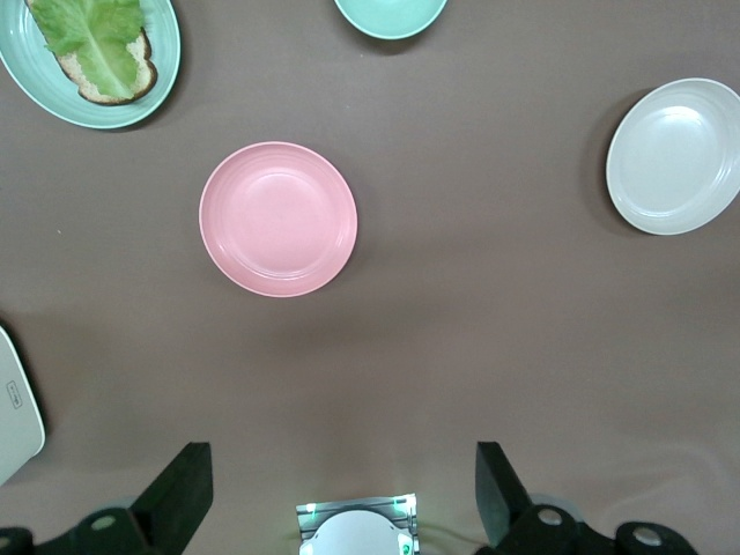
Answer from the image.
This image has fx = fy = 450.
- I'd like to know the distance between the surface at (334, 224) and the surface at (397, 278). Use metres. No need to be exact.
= 0.11
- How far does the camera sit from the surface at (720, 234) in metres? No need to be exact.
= 0.63
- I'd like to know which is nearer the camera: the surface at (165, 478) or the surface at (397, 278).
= surface at (165, 478)
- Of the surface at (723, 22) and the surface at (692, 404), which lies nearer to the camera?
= surface at (723, 22)
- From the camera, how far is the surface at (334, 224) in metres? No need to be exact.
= 0.59
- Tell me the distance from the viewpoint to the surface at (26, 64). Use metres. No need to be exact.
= 0.51
